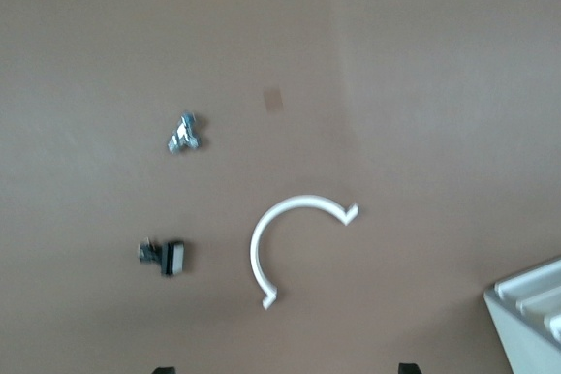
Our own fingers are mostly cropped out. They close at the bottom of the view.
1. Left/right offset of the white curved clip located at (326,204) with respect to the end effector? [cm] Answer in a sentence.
The left-right offset of the white curved clip located at (326,204) with respect to the end effector is 2.8 cm right.
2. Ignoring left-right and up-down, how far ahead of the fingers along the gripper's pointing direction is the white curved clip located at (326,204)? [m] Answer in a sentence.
Counting only the direction the gripper points, the white curved clip located at (326,204) is ahead of the jaw tips by 0.379 m.
